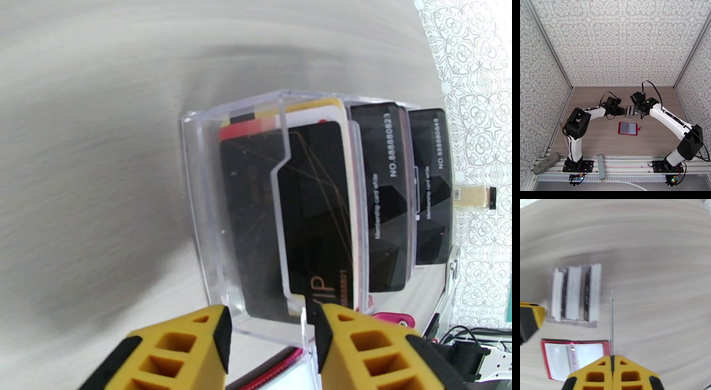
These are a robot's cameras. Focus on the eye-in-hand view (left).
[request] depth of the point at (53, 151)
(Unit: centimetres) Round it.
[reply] 8 cm
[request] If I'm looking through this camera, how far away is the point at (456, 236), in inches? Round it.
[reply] 21 in
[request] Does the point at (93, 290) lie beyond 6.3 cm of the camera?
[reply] Yep
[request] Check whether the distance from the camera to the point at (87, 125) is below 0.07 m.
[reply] Nope
